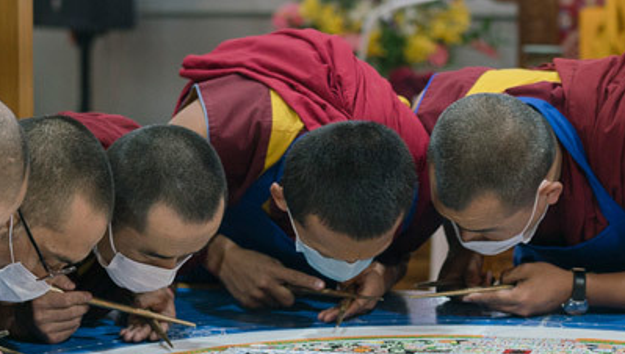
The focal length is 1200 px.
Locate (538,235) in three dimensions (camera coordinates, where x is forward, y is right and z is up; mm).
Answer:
(2897, 545, -142)

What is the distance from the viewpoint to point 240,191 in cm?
281

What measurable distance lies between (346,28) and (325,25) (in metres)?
0.11

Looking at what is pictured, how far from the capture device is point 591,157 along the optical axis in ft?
9.04

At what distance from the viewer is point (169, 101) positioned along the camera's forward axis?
685cm

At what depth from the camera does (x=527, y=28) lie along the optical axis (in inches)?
239

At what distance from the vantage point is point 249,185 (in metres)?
2.80

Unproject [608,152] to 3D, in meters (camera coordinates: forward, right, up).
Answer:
(2.72, 0.67, 0.05)

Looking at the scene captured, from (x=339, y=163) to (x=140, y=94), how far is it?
178 inches

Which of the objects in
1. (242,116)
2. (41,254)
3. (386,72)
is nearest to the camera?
(41,254)

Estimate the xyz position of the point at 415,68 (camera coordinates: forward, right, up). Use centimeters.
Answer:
(623, 54, 57)

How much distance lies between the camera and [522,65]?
5.97 m

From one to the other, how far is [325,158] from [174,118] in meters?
0.54

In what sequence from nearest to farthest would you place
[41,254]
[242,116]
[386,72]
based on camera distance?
[41,254]
[242,116]
[386,72]

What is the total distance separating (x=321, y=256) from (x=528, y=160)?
0.49 m

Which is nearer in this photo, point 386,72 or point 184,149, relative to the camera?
point 184,149

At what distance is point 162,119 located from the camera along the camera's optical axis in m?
6.88

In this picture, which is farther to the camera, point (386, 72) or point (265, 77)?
point (386, 72)

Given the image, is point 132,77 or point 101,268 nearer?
point 101,268

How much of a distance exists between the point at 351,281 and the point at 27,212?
35.4 inches

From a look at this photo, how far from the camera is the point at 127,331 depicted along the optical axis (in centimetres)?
247

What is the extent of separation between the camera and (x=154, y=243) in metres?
2.39

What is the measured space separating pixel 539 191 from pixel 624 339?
1.20 feet
